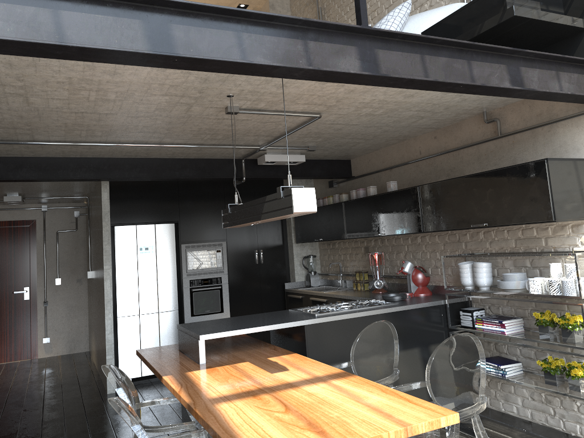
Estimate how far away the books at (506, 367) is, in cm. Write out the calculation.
Edge pixels: (485, 365), (522, 366)
Physical size: about 29.0 cm
Size in the image = sqrt((522 - 485)^2 + (366 - 365)^2) = 37 px
Focal length: about 500 px
Distance from the camera = focal length * physical size / size in the image = 500 * 29.0 / 37 = 391.9 cm
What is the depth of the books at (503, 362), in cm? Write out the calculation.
Edge pixels: (485, 358), (522, 367)
Physical size: about 29.5 cm
Size in the image = sqrt((522 - 485)^2 + (367 - 358)^2) = 38 px
Distance from the camera = focal length * physical size / size in the image = 500 * 29.5 / 38 = 388.2 cm
